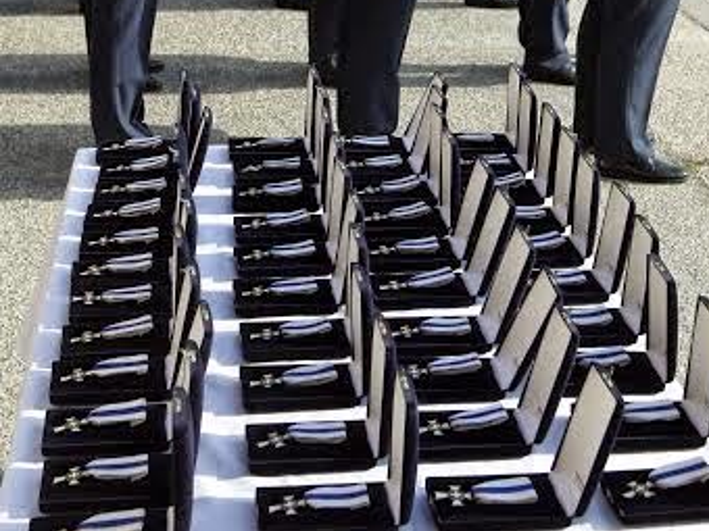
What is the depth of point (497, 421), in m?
2.002
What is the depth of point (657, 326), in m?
2.188
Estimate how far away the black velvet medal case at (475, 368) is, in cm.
212.9
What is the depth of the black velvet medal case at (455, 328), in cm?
226.4
